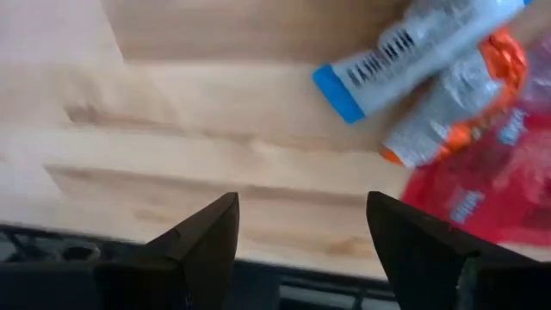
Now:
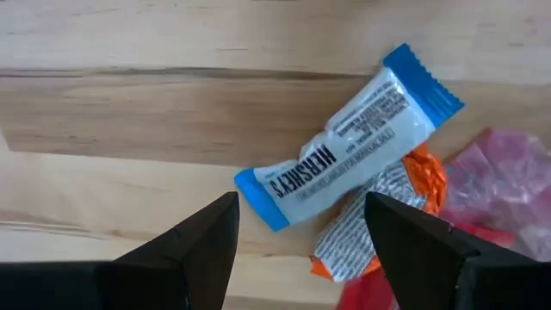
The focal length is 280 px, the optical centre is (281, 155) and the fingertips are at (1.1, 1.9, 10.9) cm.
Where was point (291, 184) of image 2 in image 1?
[370, 74]
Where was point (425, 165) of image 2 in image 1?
[505, 51]
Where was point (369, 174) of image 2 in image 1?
[448, 57]
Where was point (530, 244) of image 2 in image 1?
out of view
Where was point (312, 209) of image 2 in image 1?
[389, 97]
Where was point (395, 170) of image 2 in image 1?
[473, 56]
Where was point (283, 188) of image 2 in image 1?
[361, 78]
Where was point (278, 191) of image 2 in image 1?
[355, 83]
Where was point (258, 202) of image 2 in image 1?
[335, 97]
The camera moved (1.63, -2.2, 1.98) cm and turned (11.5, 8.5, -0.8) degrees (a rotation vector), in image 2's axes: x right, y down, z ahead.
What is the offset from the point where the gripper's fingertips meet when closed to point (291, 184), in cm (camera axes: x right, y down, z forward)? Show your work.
Same point in image 1: (370, 74)
Lens distortion: small
With the camera's turn undone = (370, 74) rotated by (-11.5, -8.5, 0.8) degrees = (324, 135)
Shift in y = 135 - 184 = -49 px
Pixels from centre = 135 - 155 = -20 px
Depth = (focal length · move down - pixels from centre · move ahead) / shift = (280 · (-2.2) - (-20) · 1.98) / (-49) = (-616 - (-39.6)) / (-49) = -576.4 / (-49) = 11.8 cm
Right of the camera = (x - centre x) · depth / focal length = (291 - 281) · 11.8 / 280 = 0.4 cm
Down from the camera = (y - centre y) · depth / focal length = (184 - 155) · 11.8 / 280 = 1.2 cm
From the fingertips = (right, down, depth) - fingertips = (0.4, 1.2, 11.8) - (1.1, 1.9, 10.9) = (-0.7, -0.7, 0.9) cm
Between the fingers? maybe
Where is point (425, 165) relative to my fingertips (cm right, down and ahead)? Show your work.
Same point in image 1: (505, 51)
Lens distortion: small
With the camera's turn undone = (505, 51) rotated by (-11.5, -8.5, 0.8) degrees = (436, 120)
Shift in y = 120 - 165 = -45 px
Pixels from centre = 120 - 155 = -35 px
Depth = (focal length · move down - pixels from centre · move ahead) / shift = (280 · (-2.2) - (-35) · 1.98) / (-45) = (-616 - (-69.3)) / (-45) = -546.7 / (-45) = 12.1 cm
Right of the camera = (x - centre x) · depth / focal length = (425 - 281) · 12.1 / 280 = 6.2 cm
Down from the camera = (y - centre y) · depth / focal length = (165 - 155) · 12.1 / 280 = 0.4 cm
From the fingertips = (right, down, depth) - fingertips = (6.2, 0.4, 12.1) - (1.1, 1.9, 10.9) = (5.1, -1.5, 1.2) cm
Between the fingers? no
